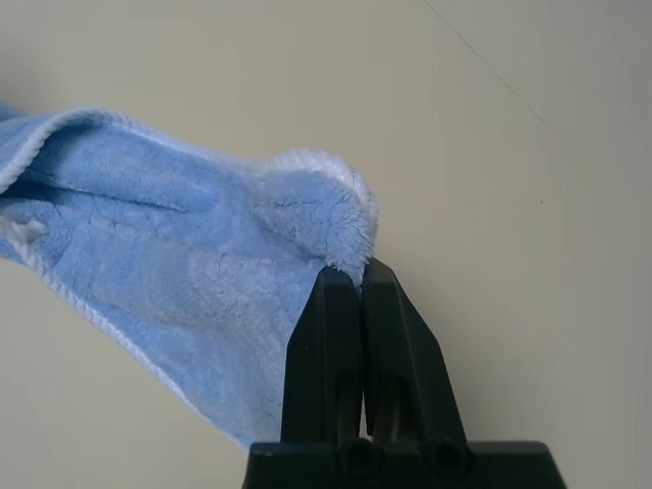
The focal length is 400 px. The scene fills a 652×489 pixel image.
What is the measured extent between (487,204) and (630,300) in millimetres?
152

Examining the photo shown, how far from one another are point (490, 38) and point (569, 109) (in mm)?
96

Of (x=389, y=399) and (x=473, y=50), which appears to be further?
(x=473, y=50)

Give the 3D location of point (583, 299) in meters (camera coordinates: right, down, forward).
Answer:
(0.222, 0.046, 0.336)

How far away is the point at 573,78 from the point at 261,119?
0.29m

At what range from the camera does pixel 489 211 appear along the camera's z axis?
332mm

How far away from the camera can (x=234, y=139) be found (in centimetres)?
31.7

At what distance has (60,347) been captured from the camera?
0.27 meters

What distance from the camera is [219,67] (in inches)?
12.84

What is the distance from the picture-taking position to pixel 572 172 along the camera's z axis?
35.1cm

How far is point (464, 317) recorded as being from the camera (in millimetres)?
315

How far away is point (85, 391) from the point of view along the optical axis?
270mm

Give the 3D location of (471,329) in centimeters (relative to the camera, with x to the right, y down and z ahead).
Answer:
(11.8, 6.7, 31.4)

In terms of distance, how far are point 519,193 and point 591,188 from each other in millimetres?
71

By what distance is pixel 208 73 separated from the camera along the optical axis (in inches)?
12.75

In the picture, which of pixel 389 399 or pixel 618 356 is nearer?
pixel 389 399

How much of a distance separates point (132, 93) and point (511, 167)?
0.32 metres

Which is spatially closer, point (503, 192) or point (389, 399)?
point (389, 399)

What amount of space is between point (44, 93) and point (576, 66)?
1.489 feet

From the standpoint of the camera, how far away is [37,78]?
0.31 m

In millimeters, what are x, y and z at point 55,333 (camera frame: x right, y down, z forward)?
(-183, 62, 274)
